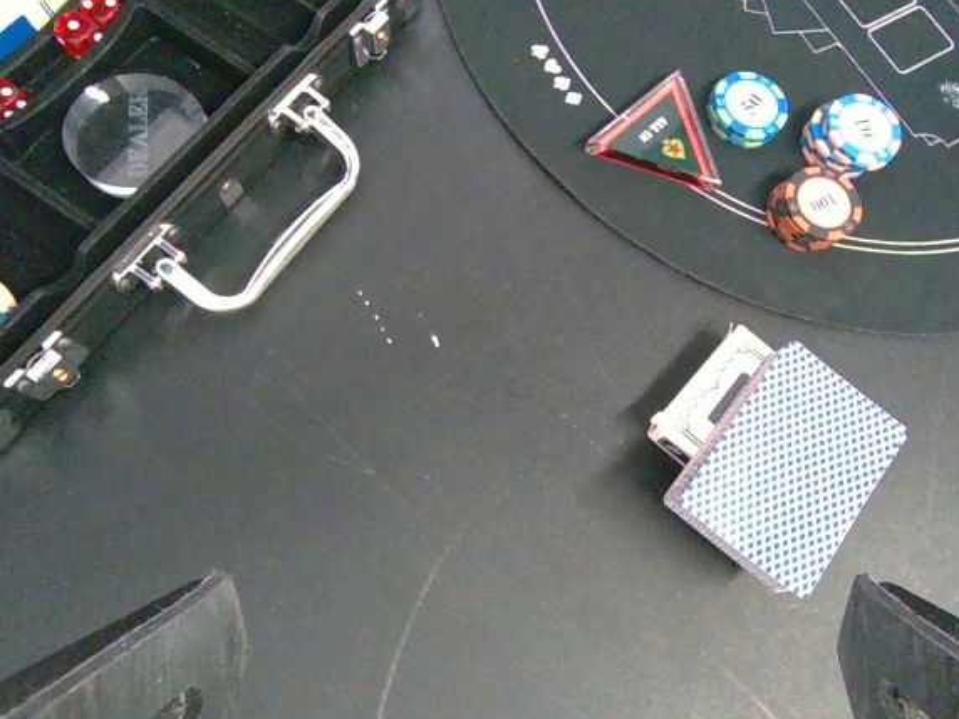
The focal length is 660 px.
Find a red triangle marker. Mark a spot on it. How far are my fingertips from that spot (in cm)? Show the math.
Where the fingertips would meet: at (542, 618), depth ≈ 9.6 cm
Red triangle marker: at (658, 136), depth ≈ 33.5 cm
Ahead = object depth - fingertip depth = 33.5 - 9.6 = 23.9 cm
Right of the fingertips ≈ 6.1 cm
Down from the fingertips ≈ -16.4 cm
Distance = √(ahead² + right² + down²) = √(23.9² + 6.1² + (-16.4)²) = 29.6 cm
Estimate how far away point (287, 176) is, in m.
0.312
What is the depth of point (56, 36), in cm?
30.0
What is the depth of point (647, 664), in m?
0.275
